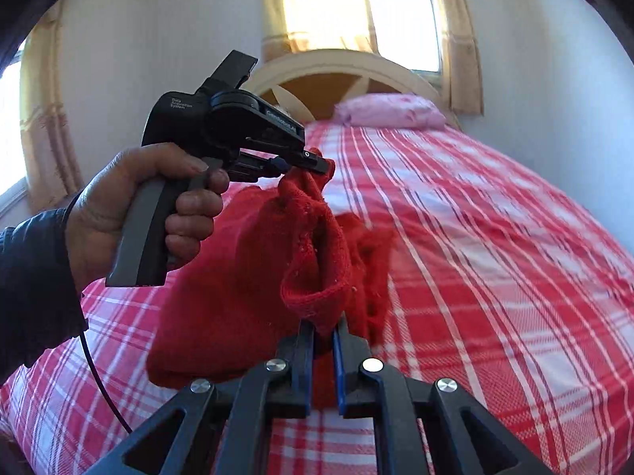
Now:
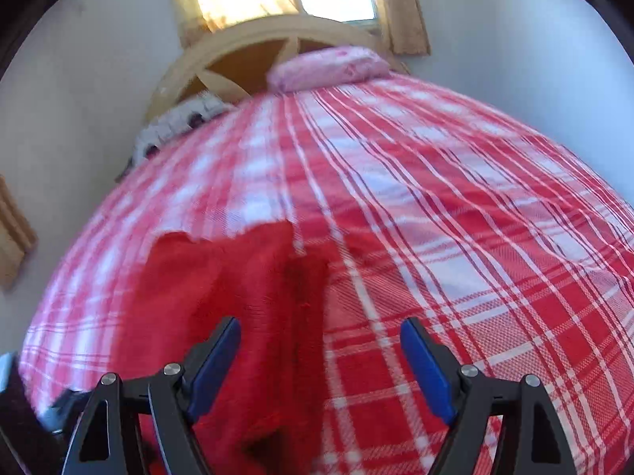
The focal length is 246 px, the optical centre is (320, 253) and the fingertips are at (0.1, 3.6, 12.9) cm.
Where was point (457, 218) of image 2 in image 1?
[484, 231]
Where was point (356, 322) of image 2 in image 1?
[411, 270]
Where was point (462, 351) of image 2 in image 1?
[484, 296]
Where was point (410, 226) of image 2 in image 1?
[450, 229]
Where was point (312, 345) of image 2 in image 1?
[381, 274]
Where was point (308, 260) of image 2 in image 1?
[376, 233]
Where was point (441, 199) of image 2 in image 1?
[475, 219]
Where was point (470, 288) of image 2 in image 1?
[489, 266]
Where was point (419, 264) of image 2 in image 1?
[455, 248]
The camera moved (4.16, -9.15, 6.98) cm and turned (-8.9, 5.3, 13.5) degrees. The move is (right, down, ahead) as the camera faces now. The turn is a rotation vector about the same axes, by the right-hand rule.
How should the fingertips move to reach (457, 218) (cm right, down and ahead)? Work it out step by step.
Same point in image 1: (484, 231)
Lens distortion: too large to triangulate
Depth ≈ 22.7 cm
Right of the camera ≈ 14.4 cm
Down from the camera ≈ -3.7 cm
Offset = (right, down, depth) - fingertips = (14.4, -3.7, 22.7) - (0.1, 3.6, 12.9) = (14.3, -7.3, 9.8) cm
If I closed now, would that point be between the fingertips? no
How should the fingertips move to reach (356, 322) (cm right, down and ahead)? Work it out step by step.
Same point in image 1: (411, 270)
Lens distortion: small
With the camera's turn undone = (411, 270) rotated by (8.9, -5.3, -13.5) degrees = (384, 213)
Disparity in y = 213 - 322 = -109 px
Pixels from centre = 213 - 253 = -40 px
Depth = (focal length × move down - pixels from centre × move ahead) / disparity = (246 × (-9.15) - (-40) × 6.98) / (-109) = (-2250.9 - (-279.2)) / (-109) = -1971.7 / (-109) = 18.1 cm
Right of the camera ≈ 2.8 cm
Down from the camera ≈ 5.3 cm
Offset = (right, down, depth) - fingertips = (2.8, 5.3, 18.1) - (0.1, 3.6, 12.9) = (2.7, 1.7, 5.2) cm
If I closed now, would that point be between the fingertips? no
